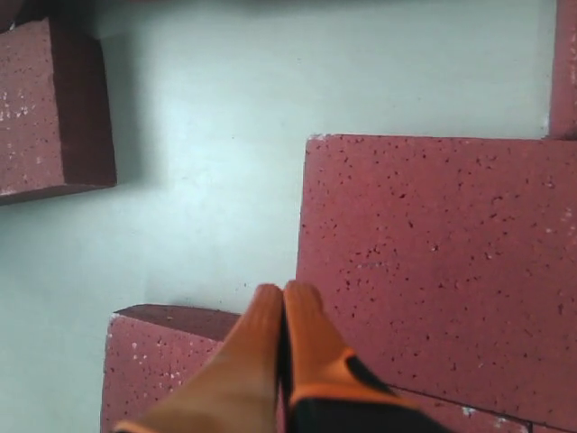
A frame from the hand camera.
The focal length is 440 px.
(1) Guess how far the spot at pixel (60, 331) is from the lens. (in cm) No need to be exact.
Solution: 37
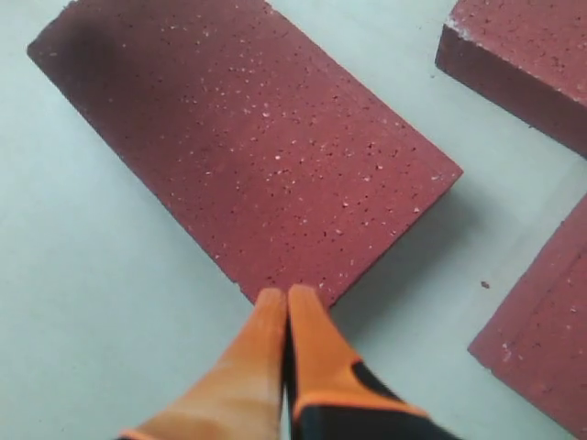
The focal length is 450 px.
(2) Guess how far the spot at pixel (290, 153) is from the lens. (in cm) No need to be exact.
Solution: 23
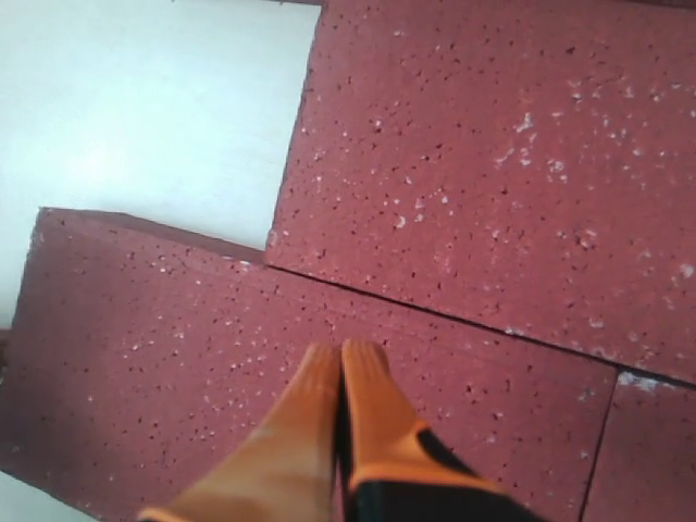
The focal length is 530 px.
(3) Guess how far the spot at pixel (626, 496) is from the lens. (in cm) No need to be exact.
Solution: 16
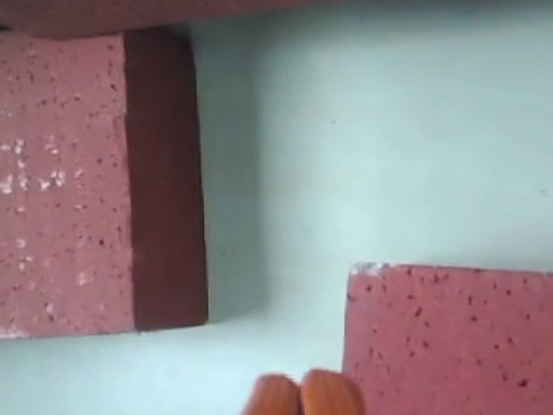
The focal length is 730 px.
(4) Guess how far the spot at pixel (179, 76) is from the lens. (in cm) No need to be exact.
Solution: 29
